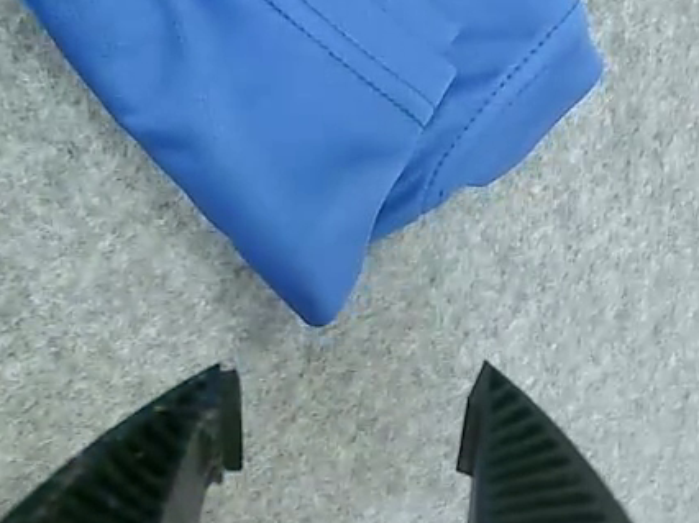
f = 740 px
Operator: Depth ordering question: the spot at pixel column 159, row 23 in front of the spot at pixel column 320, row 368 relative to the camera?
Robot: yes
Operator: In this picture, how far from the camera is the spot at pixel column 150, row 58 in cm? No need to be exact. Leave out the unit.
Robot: 17
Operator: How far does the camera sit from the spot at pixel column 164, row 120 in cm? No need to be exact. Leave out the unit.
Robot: 17
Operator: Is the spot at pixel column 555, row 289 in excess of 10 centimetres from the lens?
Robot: yes
